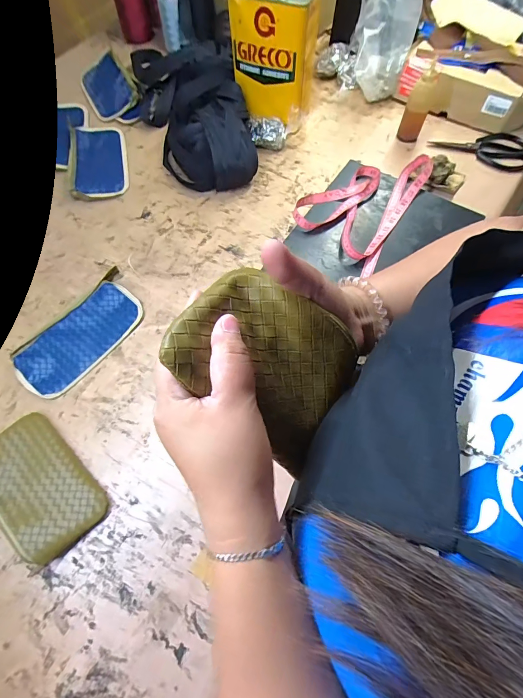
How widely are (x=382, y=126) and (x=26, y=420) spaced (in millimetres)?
948

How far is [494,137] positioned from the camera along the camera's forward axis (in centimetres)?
73.6

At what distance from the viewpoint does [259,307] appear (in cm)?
23.4

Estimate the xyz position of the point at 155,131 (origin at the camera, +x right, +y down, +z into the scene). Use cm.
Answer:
(-24.6, -50.6, 76.7)

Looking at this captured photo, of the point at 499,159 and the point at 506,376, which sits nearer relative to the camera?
the point at 506,376

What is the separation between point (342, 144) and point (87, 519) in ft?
2.877

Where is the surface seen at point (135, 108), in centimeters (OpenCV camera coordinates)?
(-30.2, -57.7, 79.0)

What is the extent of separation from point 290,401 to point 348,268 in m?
0.430

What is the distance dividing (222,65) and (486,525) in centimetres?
89.4

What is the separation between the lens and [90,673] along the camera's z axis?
16.19 inches

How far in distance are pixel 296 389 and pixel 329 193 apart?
1.767 ft

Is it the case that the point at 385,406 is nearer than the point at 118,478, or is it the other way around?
the point at 385,406

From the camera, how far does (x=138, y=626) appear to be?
1.402ft

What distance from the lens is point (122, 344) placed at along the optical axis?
579 mm

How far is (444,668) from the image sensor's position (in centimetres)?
11.4

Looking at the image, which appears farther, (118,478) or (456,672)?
(118,478)

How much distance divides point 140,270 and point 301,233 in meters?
0.317

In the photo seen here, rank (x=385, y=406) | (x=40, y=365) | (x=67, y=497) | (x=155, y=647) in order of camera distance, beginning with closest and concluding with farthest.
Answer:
(x=385, y=406) → (x=155, y=647) → (x=67, y=497) → (x=40, y=365)

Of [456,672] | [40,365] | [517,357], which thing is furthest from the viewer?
[40,365]

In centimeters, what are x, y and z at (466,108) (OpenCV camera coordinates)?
(45.8, -53.6, 73.5)

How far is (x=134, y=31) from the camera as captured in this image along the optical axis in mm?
898

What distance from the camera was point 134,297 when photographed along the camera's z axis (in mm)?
604

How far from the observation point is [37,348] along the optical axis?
1.844 feet
